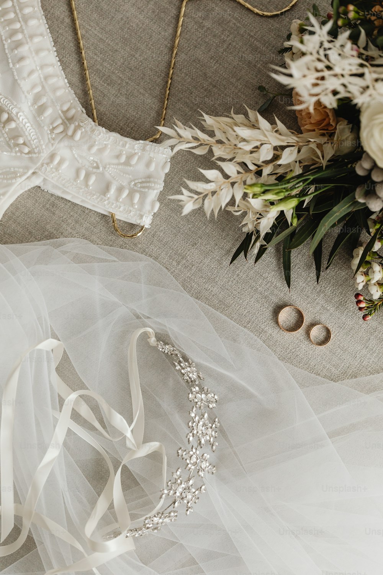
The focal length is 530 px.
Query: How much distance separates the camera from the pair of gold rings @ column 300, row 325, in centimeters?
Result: 46.9cm.
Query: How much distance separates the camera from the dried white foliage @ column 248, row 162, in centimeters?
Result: 37.6cm.
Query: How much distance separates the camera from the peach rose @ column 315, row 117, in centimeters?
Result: 38.8cm.
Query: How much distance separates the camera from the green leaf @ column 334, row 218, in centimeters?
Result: 37.8cm.
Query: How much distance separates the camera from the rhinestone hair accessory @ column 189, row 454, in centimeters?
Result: 41.4cm.
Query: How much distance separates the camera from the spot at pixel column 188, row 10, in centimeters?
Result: 47.9cm.
